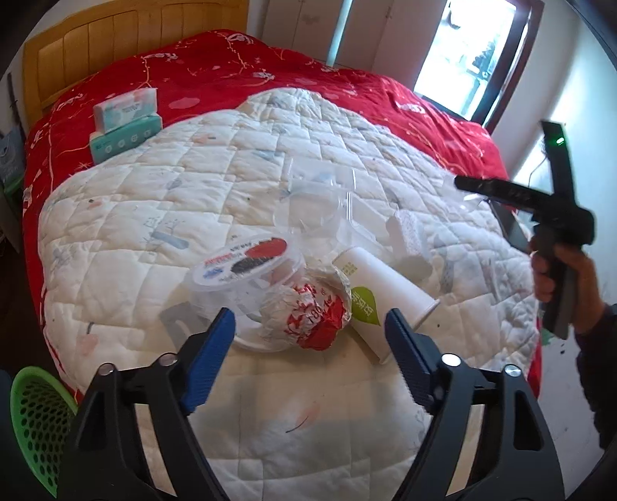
How far away does the point at (114, 165) sit from the point where this was shot? Answer in cm. A rough figure will do. Reply in plain English.
=> 26 centimetres, roughly.
Which is closest to the camera between the point at (381, 276) and the point at (461, 332)? Reply in plain English.
=> That's the point at (381, 276).
I want to know how far the point at (412, 381) is from the camera. Answer in cm. A rough figure will do. Reply in plain English.
=> The camera is 8 centimetres from the point at (412, 381).
Estimate how far from the lens the point at (389, 190) is. Answer in cm. A rough figure will do. Reply in plain English.
=> The camera is 35 centimetres from the point at (389, 190).
From where this photo was taken, how far away is the point at (398, 86)? Answer in cm. A rough figure will do. Reply in plain English.
=> It's about 105 centimetres away.
Depth estimate for the point at (415, 231), please. Answer in cm. A rough figure will do. Reply in plain English.
=> I'd say 22 centimetres.
